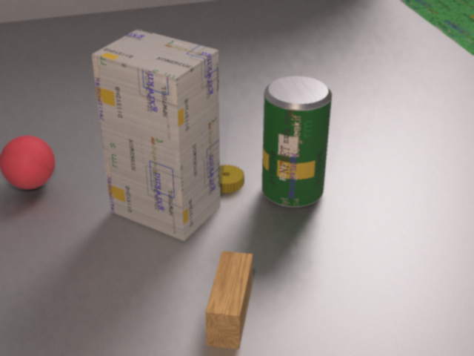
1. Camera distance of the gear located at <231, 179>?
Roughly 765 mm.
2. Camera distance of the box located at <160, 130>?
Roughly 638 mm.
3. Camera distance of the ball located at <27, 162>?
Roughly 733 mm.
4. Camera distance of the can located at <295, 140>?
Roughly 692 mm.
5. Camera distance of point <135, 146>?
Roughly 666 mm.
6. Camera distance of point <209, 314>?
Roughly 567 mm.
